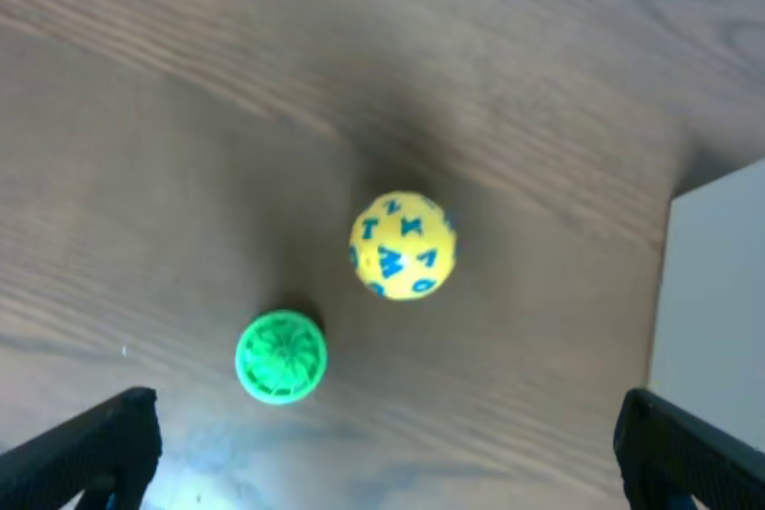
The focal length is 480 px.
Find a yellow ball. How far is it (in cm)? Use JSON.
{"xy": [401, 245], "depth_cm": 26.3}
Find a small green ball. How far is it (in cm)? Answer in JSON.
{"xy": [280, 357], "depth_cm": 27.0}
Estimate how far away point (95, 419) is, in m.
0.08
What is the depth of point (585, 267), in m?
0.35
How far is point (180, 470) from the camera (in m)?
0.27
